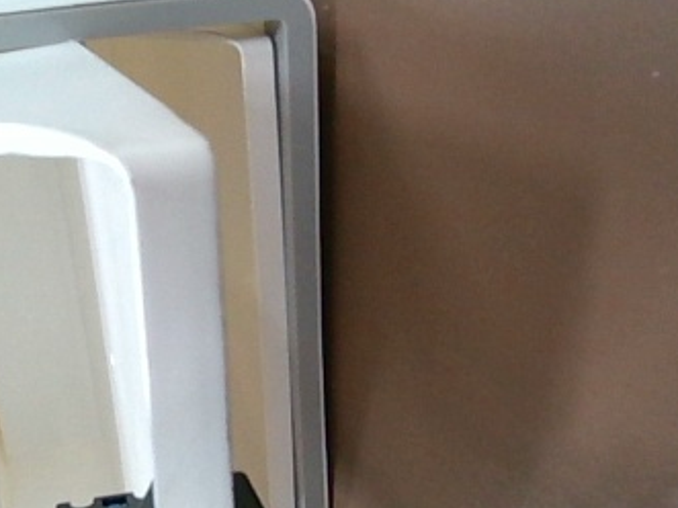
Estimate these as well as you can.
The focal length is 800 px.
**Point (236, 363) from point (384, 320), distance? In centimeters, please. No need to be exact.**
Roughly 8 cm.

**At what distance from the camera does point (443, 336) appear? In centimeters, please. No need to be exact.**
It's about 25 cm away.

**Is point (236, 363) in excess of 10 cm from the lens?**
Yes

